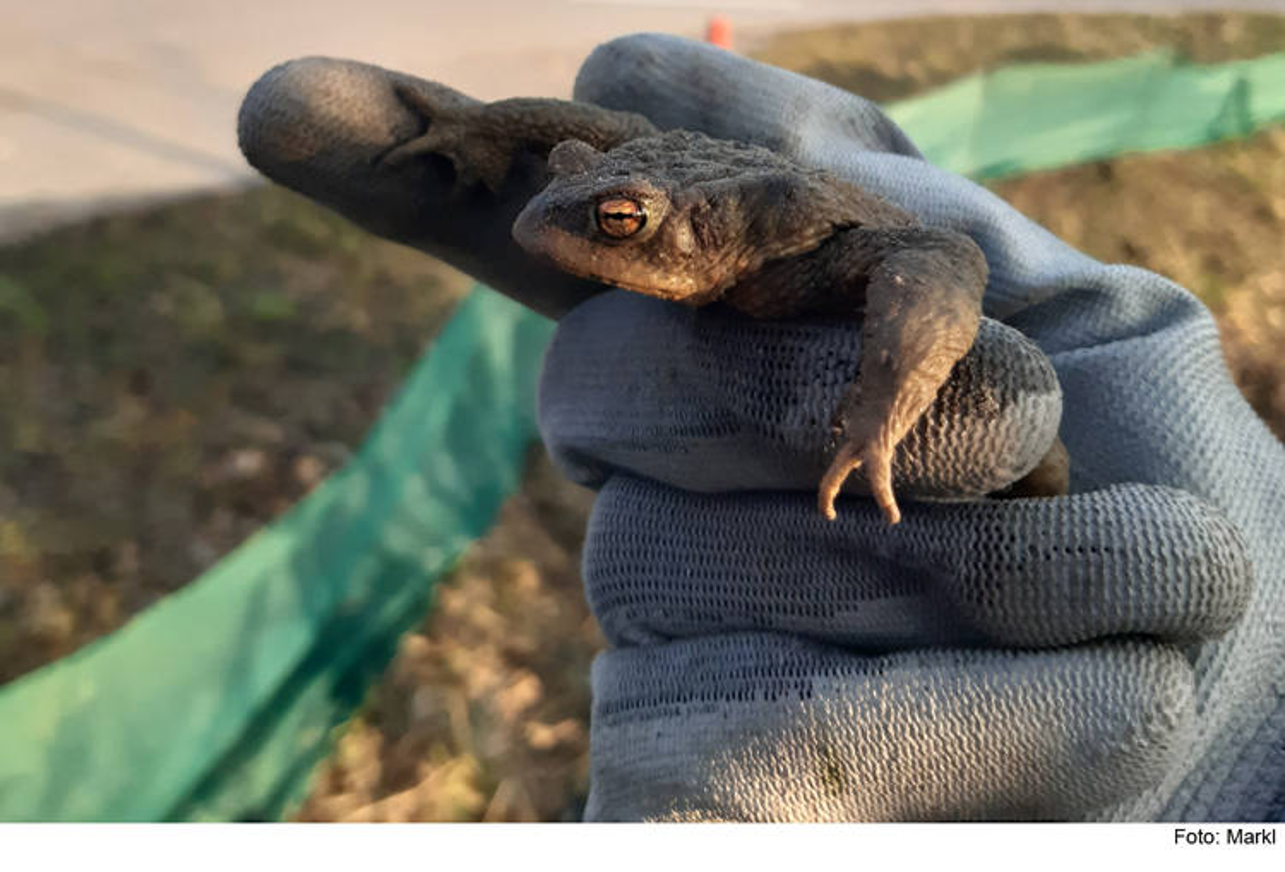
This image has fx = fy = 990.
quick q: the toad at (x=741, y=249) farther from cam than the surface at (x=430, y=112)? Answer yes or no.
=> No.
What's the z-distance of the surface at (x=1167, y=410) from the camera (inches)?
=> Looks like 4.3in.
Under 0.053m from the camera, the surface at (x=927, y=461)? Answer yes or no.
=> No.
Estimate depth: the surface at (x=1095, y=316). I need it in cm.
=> Maybe 12.3cm.
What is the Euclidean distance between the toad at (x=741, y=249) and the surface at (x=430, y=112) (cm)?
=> Approximately 5.1cm.
